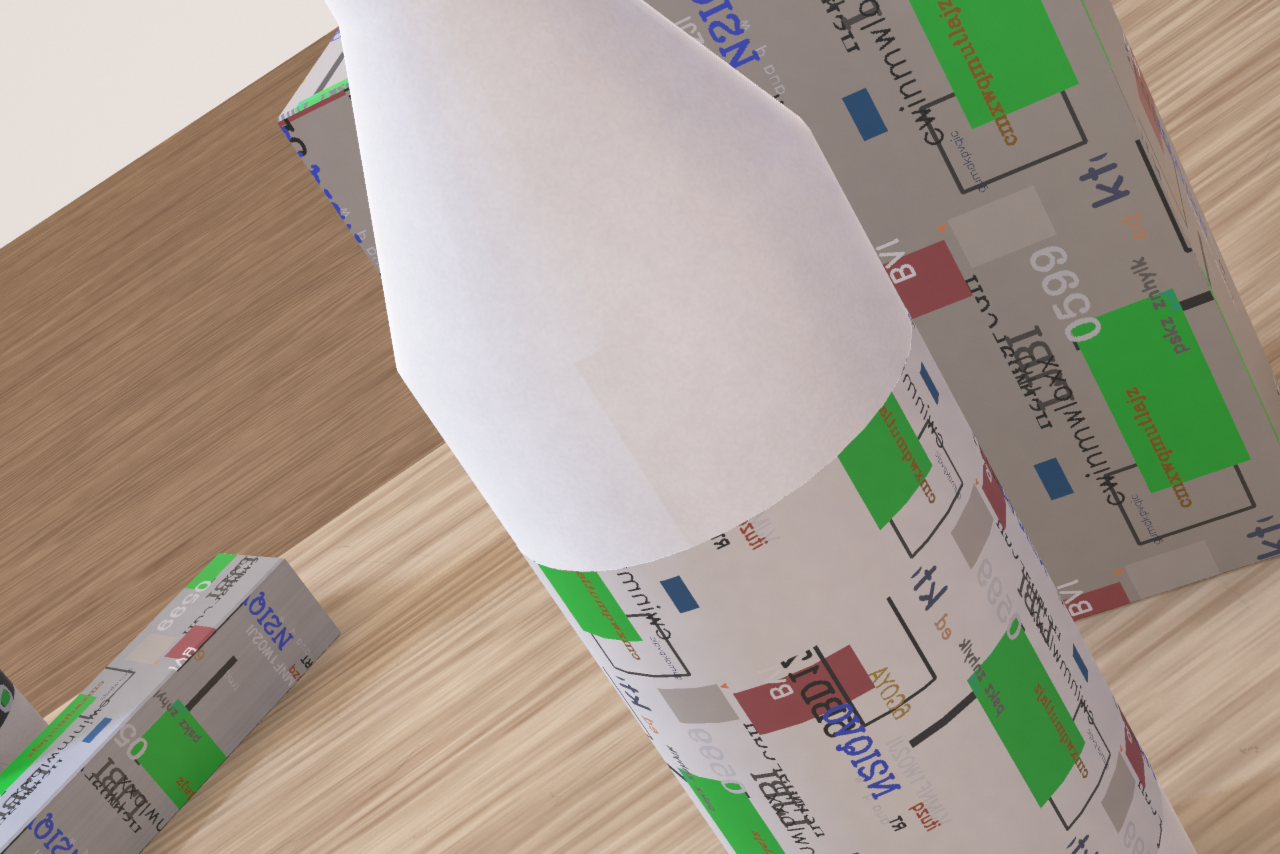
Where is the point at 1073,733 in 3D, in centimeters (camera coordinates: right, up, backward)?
(7.4, -5.2, -33.3)

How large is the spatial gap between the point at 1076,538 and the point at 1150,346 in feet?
0.181

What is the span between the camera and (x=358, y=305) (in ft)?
9.642

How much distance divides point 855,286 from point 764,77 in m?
0.125

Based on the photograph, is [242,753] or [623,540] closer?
[623,540]

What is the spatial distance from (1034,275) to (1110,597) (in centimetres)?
9.2

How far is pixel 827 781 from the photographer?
317mm

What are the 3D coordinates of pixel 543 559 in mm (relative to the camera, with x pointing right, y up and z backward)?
(-15, -21, -312)

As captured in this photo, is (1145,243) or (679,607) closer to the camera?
(679,607)

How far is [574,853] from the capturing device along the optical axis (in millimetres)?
507

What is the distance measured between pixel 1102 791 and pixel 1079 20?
157 mm

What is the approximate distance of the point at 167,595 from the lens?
7.954ft

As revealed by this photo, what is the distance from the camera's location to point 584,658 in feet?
1.905

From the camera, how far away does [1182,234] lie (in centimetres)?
41.8

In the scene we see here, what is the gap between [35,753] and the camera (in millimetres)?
631

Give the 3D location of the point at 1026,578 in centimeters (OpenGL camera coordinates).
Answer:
(6.5, -2.6, -32.8)

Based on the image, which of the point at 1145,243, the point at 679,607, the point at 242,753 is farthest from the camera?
the point at 242,753

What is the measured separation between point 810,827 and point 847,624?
42 mm

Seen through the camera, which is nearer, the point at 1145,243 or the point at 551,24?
the point at 551,24

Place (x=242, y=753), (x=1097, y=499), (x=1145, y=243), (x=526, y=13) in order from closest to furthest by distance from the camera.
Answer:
(x=526, y=13) < (x=1145, y=243) < (x=1097, y=499) < (x=242, y=753)

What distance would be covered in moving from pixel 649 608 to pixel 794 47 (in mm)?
152

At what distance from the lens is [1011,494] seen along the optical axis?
46.1 centimetres

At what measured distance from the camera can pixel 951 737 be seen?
0.317 metres
